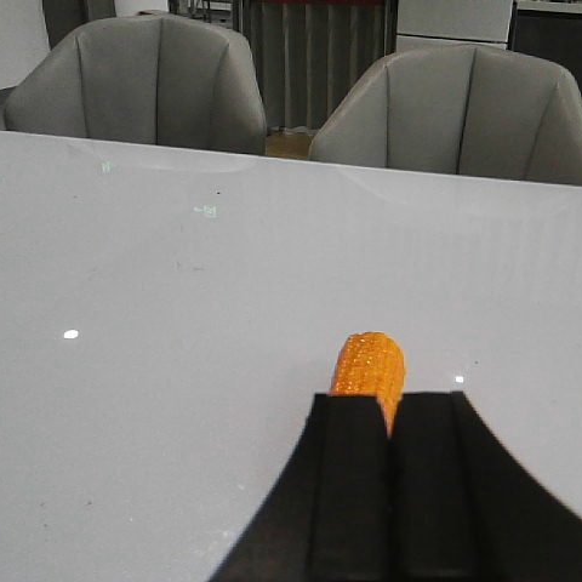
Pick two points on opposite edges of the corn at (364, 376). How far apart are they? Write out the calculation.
True size: about 4.2 cm
Edge pixels: (336, 369), (401, 387)
Size in pixels = sqrt((401 - 336)^2 + (387 - 369)^2) = 67 px
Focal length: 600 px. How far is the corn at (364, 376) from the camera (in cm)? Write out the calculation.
Depth = focal length * true size / size in pixels = 600 * 4.2 / 67 = 37.6 cm
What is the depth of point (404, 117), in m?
1.033
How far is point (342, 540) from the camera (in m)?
0.075
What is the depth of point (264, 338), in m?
0.463
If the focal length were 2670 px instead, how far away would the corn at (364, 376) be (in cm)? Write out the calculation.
Depth = focal length * true size / size in pixels = 2670 * 4.2 / 67 = 167.4 cm
